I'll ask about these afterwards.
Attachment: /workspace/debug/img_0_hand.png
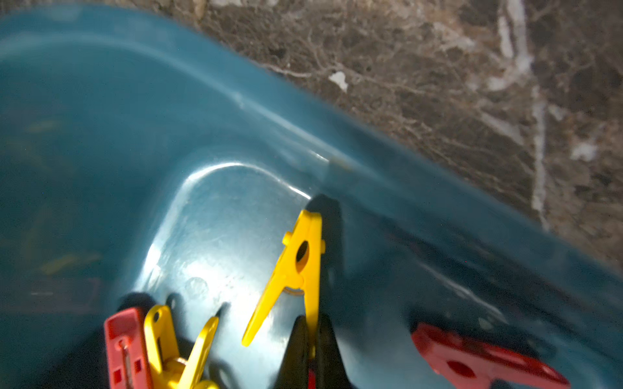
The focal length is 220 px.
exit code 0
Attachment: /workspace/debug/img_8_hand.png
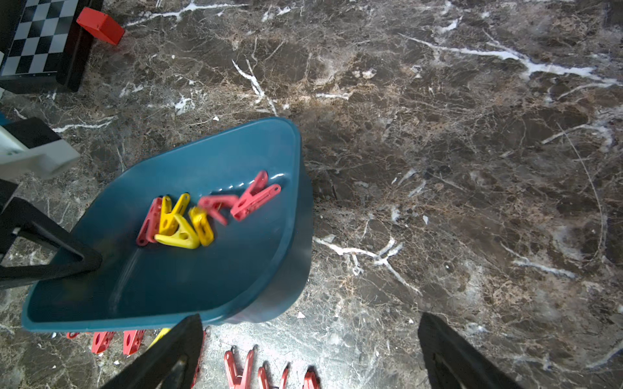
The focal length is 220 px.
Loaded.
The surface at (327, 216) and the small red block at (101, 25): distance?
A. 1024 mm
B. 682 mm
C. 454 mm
C
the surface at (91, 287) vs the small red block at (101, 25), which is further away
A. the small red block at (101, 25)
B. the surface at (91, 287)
A
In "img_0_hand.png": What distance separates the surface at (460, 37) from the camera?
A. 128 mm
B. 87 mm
B
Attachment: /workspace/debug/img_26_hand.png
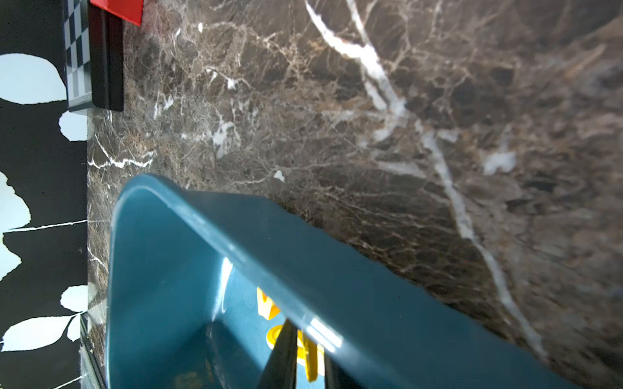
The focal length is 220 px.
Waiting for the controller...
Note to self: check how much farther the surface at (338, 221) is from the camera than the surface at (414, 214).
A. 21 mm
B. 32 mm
A
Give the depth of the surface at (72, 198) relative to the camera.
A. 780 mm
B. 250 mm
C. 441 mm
C
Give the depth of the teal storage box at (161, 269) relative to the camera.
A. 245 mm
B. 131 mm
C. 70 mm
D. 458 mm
B
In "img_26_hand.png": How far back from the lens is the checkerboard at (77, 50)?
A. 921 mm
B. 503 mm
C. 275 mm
C
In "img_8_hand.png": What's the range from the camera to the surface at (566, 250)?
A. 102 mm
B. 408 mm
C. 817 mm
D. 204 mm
D
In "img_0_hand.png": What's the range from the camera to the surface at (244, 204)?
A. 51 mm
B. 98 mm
B
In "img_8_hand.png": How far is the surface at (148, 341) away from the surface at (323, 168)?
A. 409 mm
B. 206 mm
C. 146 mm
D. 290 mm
D
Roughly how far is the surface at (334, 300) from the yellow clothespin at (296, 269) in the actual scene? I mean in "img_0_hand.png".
27 mm
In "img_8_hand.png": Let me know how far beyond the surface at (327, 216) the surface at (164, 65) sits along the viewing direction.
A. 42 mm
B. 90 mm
B
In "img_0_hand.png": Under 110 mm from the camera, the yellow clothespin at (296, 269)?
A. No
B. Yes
B
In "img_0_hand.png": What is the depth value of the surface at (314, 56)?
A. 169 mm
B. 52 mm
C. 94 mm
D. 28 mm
C
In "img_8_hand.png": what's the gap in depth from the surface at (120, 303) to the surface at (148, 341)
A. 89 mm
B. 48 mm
B
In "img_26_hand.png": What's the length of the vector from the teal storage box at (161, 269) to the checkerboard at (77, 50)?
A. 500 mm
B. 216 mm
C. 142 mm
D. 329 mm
D
